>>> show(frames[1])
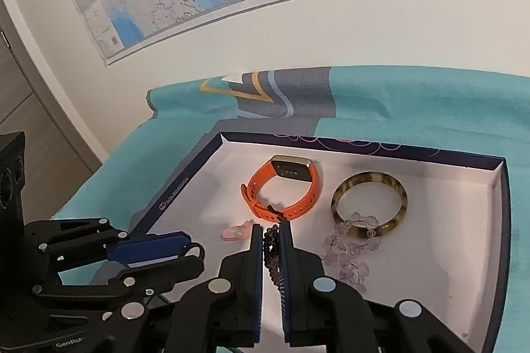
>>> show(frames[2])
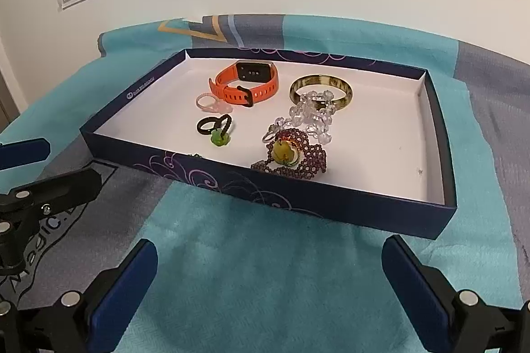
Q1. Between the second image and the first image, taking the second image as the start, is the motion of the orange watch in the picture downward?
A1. yes

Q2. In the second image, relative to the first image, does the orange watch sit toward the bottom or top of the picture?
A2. top

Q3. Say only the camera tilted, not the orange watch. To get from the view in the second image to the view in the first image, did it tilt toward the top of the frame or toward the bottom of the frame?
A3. toward the top of the frame

